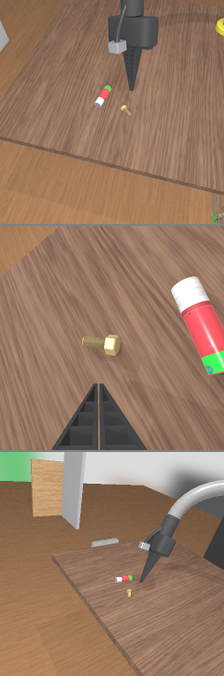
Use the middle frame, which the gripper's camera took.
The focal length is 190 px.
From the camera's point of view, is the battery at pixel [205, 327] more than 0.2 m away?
No.
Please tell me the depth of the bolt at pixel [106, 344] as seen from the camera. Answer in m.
0.160 m.
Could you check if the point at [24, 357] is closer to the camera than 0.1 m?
No.
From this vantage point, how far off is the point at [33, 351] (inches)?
7.9 in.
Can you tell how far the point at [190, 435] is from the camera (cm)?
14.3 cm.
